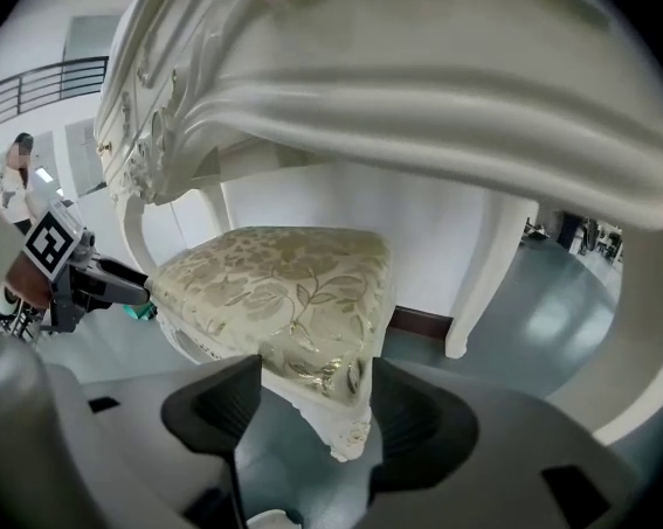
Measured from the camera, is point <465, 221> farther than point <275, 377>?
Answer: Yes.
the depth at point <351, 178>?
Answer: 17.7 in.
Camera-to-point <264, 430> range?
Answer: 13.0 in.
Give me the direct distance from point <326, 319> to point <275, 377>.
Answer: 1.9 in.
